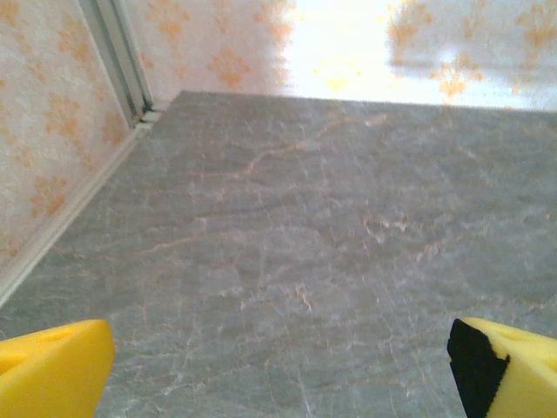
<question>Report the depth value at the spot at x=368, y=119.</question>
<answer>0.417 m.</answer>
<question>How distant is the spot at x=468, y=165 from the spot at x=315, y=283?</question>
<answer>0.215 m.</answer>
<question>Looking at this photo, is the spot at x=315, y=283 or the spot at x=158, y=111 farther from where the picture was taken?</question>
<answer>The spot at x=158, y=111.</answer>
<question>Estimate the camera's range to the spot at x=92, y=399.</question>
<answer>0.087 m.</answer>
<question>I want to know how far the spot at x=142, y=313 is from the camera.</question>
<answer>0.249 m.</answer>
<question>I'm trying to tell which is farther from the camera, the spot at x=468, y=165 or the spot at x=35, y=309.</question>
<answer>The spot at x=468, y=165.</answer>
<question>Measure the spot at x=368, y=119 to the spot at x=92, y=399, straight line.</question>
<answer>0.401 m.</answer>
